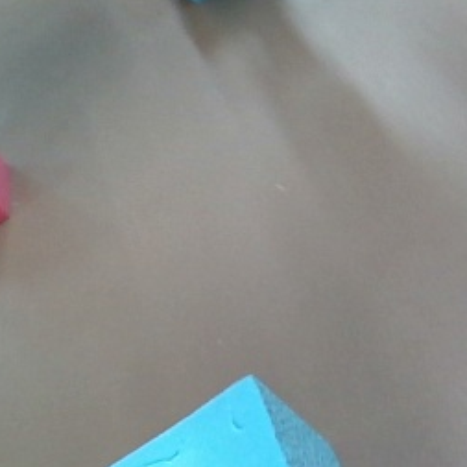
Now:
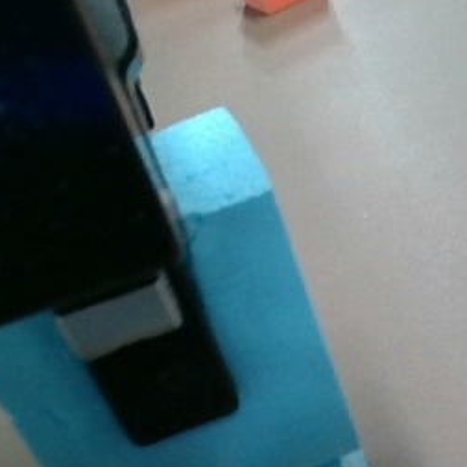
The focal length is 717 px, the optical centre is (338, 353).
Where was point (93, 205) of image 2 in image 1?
moved
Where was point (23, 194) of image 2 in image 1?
moved
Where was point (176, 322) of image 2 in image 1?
moved
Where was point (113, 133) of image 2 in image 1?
moved
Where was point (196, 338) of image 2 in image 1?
moved
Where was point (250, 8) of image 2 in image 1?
out of view
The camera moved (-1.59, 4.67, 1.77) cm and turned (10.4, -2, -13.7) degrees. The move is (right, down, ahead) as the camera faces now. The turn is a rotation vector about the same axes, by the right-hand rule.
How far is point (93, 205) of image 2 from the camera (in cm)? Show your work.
Same point in image 1: it moved, so can't triangulate
Estimated depth ≈ 9.7 cm
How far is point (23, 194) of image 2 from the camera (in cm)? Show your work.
Same point in image 1: it moved, so can't triangulate
Estimated depth ≈ 9.3 cm
